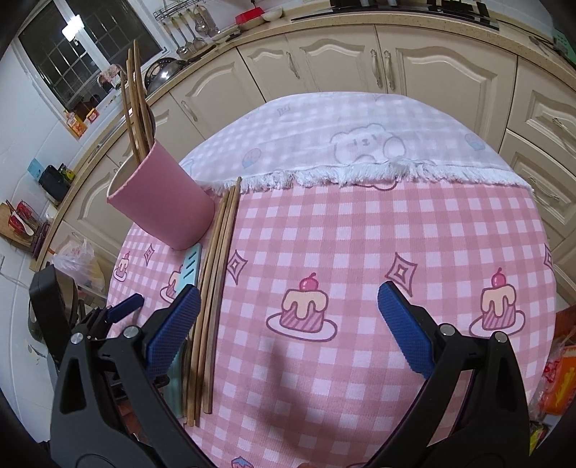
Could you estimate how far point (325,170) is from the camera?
Roughly 0.22 m.
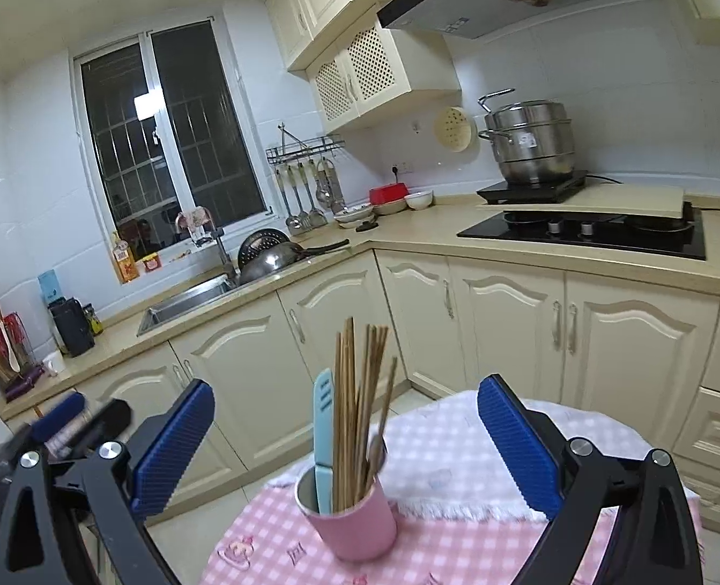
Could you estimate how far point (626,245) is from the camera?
Roughly 0.58 m.
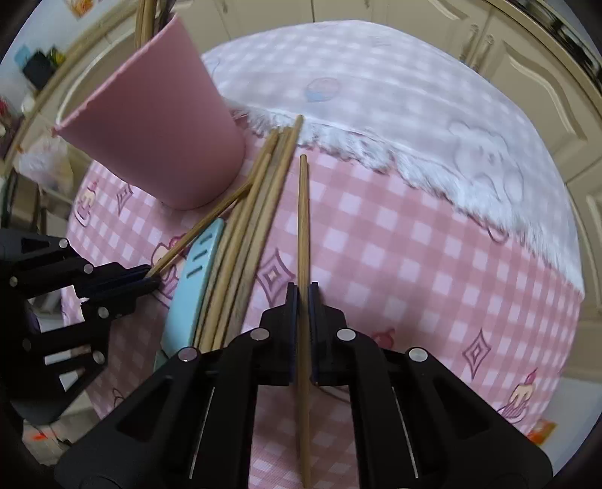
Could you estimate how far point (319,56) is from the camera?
Roughly 0.18 m.
